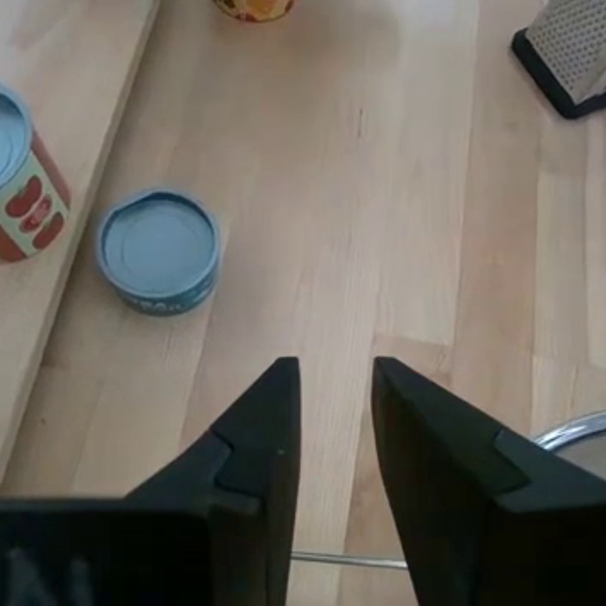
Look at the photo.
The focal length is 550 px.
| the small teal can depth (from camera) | 299 mm |
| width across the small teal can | 64 mm |
